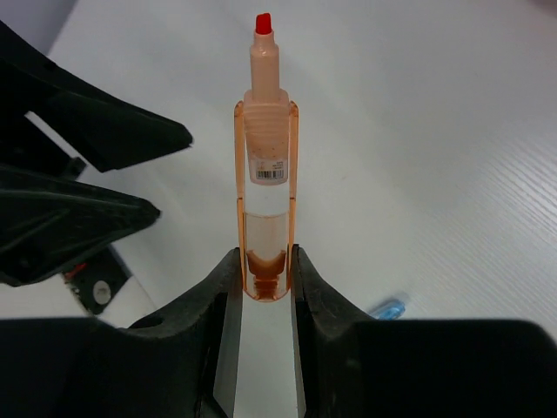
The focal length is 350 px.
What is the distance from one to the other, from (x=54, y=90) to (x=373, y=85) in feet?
0.790

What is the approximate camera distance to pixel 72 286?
452 mm

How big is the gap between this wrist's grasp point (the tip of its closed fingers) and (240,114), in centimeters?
6.0

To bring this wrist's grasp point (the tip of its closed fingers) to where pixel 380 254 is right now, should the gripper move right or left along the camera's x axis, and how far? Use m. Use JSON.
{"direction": "right", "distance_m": 0.091}

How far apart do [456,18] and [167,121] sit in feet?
0.813

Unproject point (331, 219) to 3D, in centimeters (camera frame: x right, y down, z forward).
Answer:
(4.6, 0.8, 31.4)

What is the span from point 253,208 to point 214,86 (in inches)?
10.97

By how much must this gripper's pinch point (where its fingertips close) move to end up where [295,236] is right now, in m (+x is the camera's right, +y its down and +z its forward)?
(0.020, 0.004, 0.179)

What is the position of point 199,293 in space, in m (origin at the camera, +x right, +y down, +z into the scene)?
(-0.021, 0.022, 0.092)

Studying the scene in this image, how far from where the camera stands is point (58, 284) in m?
0.476

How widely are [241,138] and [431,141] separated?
20.0 cm

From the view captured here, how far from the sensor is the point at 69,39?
0.487 meters

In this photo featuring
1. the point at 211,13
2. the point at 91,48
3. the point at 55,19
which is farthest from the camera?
the point at 55,19

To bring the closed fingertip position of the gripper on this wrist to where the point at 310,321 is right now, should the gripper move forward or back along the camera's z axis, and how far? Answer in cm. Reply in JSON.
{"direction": "back", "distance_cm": 11.6}

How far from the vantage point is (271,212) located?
0.140 metres

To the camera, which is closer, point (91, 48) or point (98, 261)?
point (98, 261)

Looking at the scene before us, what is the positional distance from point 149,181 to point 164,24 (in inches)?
7.46

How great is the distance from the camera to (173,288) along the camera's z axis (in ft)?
1.271

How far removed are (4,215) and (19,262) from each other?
29mm

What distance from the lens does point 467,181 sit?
268 mm

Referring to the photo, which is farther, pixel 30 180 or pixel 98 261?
pixel 98 261

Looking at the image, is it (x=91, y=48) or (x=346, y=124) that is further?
(x=91, y=48)

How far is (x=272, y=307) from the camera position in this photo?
0.273 feet

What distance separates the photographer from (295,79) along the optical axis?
0.334 meters

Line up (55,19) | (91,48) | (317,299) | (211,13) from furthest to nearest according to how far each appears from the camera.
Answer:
(55,19) > (91,48) > (211,13) > (317,299)

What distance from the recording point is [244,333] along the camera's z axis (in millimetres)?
64

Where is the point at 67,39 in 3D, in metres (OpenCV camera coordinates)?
(-0.305, -0.247, 0.488)
